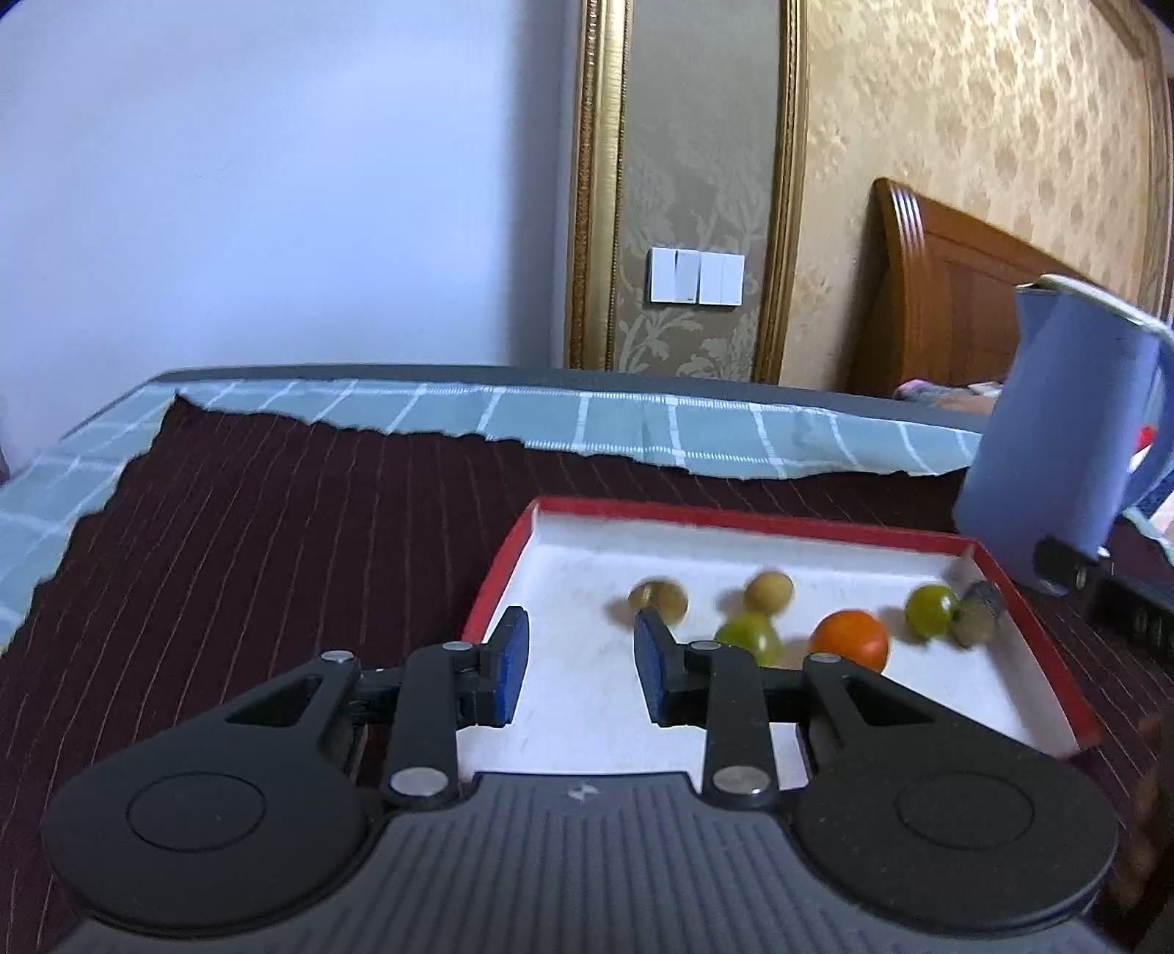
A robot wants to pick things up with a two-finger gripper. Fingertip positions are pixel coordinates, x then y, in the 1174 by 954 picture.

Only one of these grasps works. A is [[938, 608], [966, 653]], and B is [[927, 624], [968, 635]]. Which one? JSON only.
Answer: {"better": "A", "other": "too_narrow"}

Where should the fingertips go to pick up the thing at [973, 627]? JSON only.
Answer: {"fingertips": [[892, 612], [999, 646]]}

